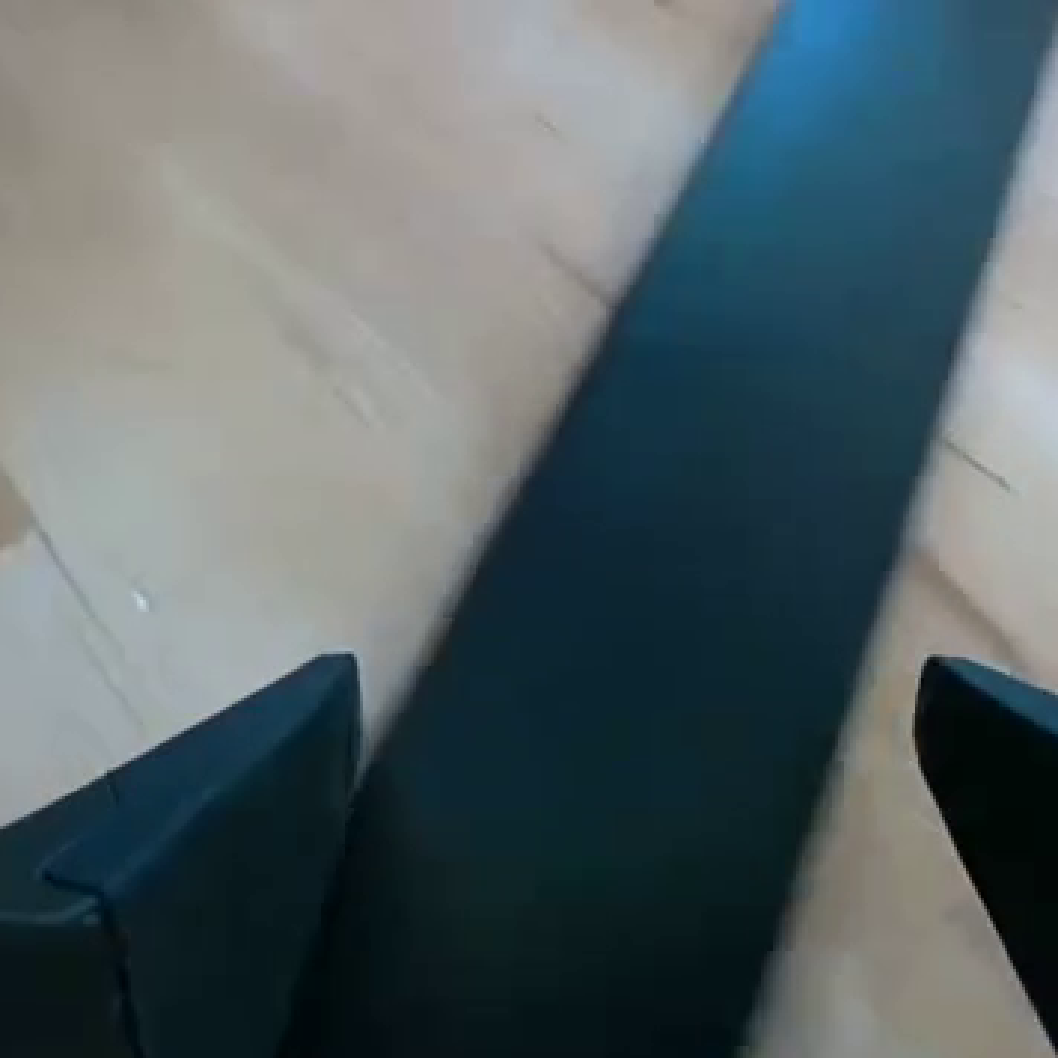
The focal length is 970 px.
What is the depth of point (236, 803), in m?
0.072
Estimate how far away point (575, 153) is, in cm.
17.4
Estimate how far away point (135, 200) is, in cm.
16.7
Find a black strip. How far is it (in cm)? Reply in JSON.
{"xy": [601, 771], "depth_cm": 11.5}
